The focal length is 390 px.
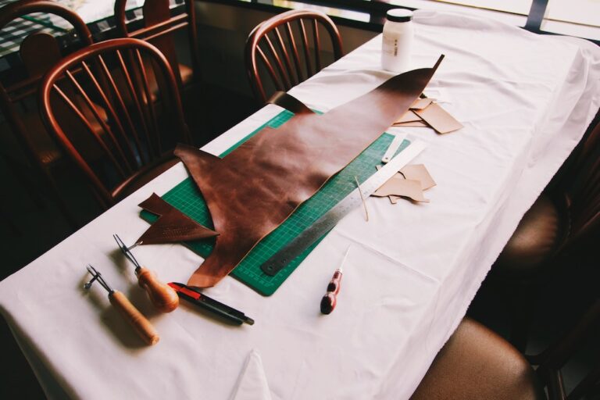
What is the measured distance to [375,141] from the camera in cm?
93

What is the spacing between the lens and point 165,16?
5.31 feet

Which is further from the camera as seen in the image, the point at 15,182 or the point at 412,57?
the point at 15,182

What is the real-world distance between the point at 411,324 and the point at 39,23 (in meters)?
2.06

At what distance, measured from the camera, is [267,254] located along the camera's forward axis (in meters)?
0.69

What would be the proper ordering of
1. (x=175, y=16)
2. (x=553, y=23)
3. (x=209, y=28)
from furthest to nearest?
(x=209, y=28)
(x=175, y=16)
(x=553, y=23)

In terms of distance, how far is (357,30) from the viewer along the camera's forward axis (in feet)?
6.00

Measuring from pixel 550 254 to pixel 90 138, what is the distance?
162 cm

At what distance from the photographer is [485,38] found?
1.31 meters

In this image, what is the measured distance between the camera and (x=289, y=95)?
1044 millimetres

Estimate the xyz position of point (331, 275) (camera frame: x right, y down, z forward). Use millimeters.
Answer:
(53, 126, 649)

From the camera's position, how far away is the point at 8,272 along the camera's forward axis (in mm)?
1630

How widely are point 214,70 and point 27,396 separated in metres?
2.14

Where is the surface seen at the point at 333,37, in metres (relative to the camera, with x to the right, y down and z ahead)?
(0.12, -0.59, 1.42)

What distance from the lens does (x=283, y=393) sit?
1.68 feet

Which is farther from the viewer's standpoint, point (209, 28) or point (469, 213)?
point (209, 28)

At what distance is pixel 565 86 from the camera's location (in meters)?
1.13

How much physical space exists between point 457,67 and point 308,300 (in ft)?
3.01

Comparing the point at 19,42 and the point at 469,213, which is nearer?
the point at 469,213

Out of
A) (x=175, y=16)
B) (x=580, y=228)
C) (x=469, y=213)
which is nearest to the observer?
(x=469, y=213)

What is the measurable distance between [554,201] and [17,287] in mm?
1410

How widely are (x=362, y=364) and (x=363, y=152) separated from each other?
0.50 metres

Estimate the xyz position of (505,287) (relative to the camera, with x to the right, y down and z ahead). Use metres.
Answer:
(0.57, 0.24, 1.08)
